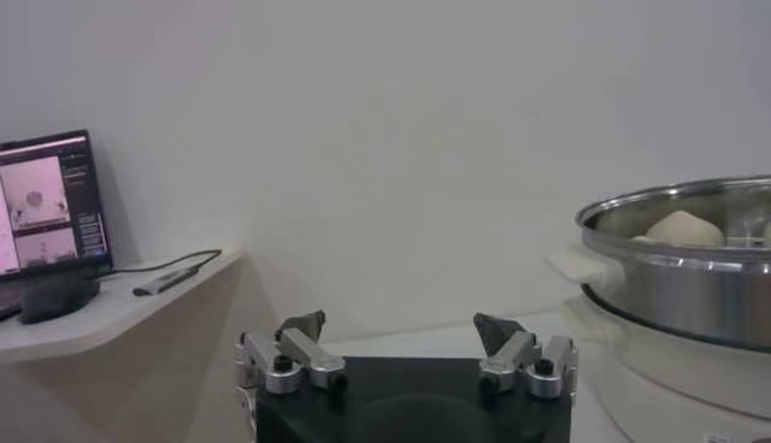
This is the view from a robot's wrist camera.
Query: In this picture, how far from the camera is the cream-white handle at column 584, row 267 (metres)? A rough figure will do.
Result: 0.36
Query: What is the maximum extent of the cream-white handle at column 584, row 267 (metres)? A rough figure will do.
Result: 0.07
